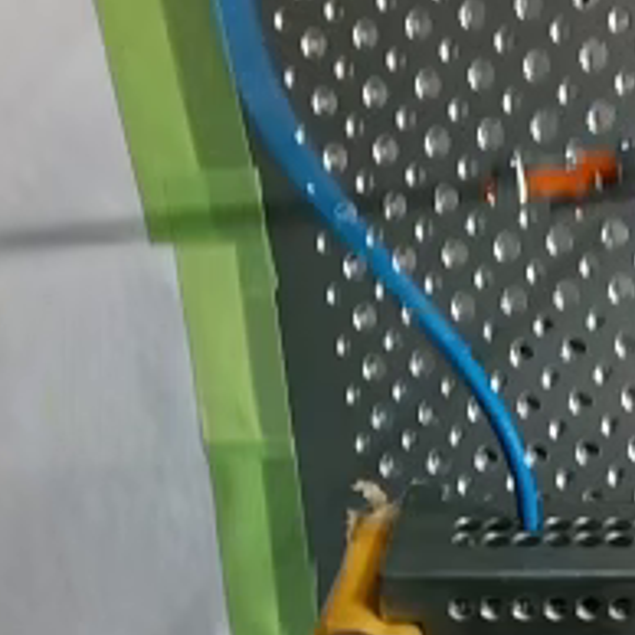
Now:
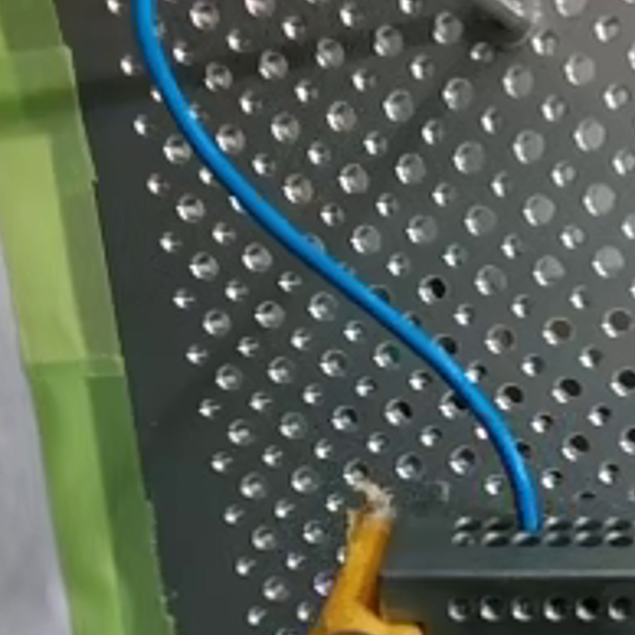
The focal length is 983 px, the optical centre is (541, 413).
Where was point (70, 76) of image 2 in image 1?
[257, 195]
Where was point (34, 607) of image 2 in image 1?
out of view
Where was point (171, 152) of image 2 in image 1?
[349, 266]
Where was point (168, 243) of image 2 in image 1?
[342, 346]
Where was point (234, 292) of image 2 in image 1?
[398, 391]
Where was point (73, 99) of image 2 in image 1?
[260, 215]
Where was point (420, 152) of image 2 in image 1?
[578, 281]
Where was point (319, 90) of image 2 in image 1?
[488, 221]
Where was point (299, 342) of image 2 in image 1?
[455, 438]
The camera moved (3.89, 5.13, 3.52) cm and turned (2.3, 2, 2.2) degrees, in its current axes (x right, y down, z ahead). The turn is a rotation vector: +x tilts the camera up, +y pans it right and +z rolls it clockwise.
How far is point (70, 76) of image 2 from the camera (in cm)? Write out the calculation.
In image 1: (257, 195)
Lens distortion: small
Corrected for the turn = (257, 195) rotated by (-2.3, -2, -2.2) degrees = (214, 246)
Parallax in y = 246 - 76 = 170 px
Pixels from centre = 246 - 413 = -167 px
Depth = (focal length · move down - pixels from centre · move ahead) / parallax = (983 · 5.13 - (-167) · 3.52) / 170 = (5042.79 - (-587.84)) / 170 = 5630.63 / 170 = 33.1 cm
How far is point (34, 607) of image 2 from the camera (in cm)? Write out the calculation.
In image 1: out of view, so can't triangulate
Depth by eye ≈ 39.1 cm
